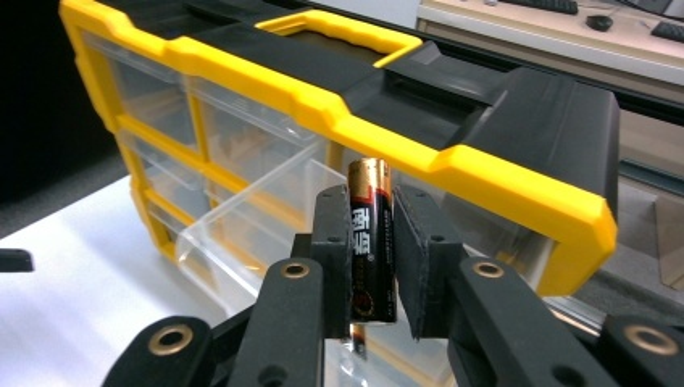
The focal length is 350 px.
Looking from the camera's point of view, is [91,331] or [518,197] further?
[91,331]

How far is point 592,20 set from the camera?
1.085m

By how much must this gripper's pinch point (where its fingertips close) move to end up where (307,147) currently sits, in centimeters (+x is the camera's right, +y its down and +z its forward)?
(-2.8, -3.2, 8.4)

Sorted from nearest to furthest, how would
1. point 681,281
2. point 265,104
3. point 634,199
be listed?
point 265,104, point 681,281, point 634,199

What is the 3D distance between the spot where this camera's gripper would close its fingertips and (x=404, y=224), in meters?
0.022

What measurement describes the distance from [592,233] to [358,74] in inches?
5.62

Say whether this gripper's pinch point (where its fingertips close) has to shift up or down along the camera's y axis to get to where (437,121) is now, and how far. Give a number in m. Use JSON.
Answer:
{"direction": "up", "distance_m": 0.045}

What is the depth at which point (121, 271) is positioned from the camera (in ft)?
1.482

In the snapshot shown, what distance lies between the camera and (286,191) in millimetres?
180

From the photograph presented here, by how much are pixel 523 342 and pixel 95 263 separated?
1.770 ft

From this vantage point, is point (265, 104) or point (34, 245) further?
point (34, 245)

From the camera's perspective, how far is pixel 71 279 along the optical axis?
437 mm

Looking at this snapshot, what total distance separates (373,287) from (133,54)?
0.259 meters

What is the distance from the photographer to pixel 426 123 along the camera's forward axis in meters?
0.187

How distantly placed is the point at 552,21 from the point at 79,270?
1.337 metres

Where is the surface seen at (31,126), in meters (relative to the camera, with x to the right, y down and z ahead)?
(-0.980, -0.210, 1.101)

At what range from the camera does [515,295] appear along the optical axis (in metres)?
0.062

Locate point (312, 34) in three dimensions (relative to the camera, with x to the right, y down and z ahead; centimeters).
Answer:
(-2.5, -13.5, 29.8)

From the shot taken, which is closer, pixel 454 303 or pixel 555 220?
pixel 454 303

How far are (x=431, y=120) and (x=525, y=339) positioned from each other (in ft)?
0.502

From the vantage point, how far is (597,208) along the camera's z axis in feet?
0.433

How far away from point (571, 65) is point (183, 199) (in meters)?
1.149

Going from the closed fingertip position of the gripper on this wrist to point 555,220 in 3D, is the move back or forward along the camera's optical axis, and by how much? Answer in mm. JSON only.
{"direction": "forward", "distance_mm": 23}

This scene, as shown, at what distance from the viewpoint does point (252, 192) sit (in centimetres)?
15.7

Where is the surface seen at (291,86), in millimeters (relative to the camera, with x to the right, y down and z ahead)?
(-27, -58, 189)

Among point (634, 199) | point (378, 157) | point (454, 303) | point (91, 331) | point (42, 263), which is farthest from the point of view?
point (634, 199)

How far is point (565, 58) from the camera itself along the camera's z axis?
103.1cm
